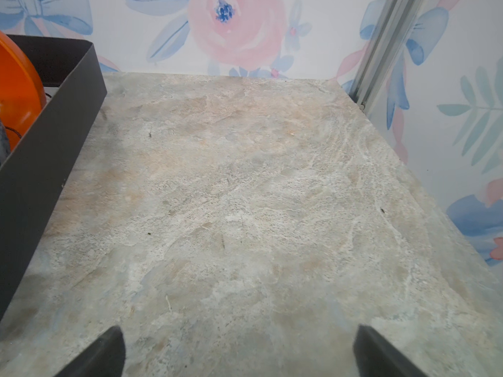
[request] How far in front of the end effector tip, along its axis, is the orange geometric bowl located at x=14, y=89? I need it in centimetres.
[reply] Around 17.7cm.
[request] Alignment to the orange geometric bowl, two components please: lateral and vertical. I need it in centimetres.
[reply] Left: 21.1cm, up: 7.5cm.
